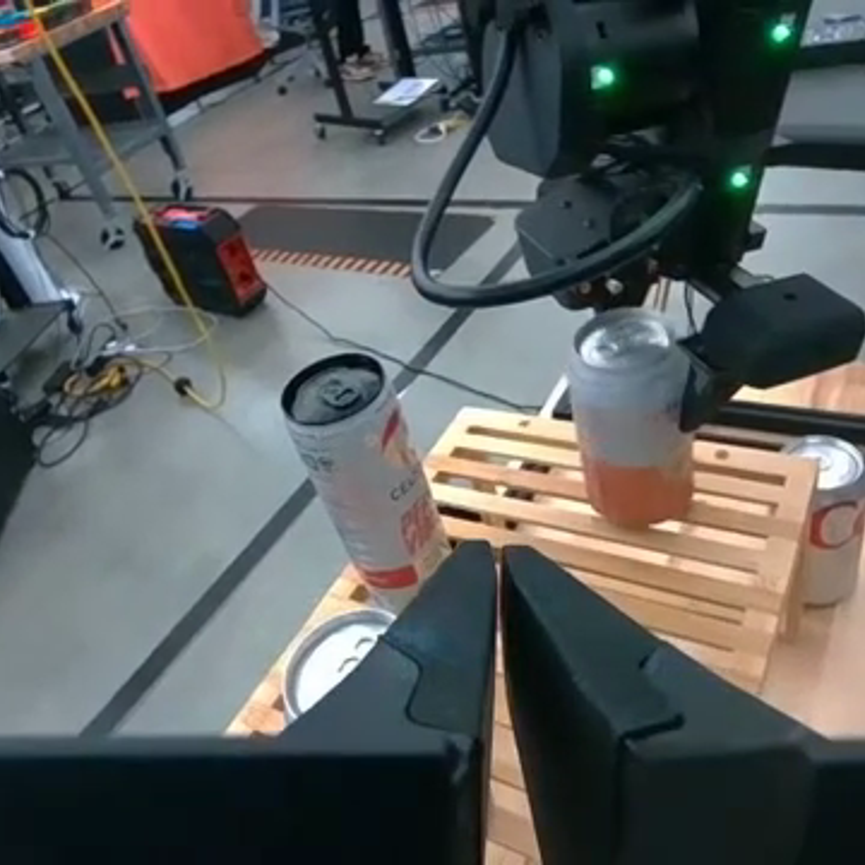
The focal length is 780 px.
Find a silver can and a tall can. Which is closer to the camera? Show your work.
Silver can: pixel (339, 640), depth ≈ 30.5 cm
Tall can: pixel (339, 407), depth ≈ 37.5 cm
Compare the depths: 30.5 < 37.5
Closer to the camera: silver can
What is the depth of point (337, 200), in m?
3.808
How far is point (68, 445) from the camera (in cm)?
270.6
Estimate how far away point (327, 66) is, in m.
4.545
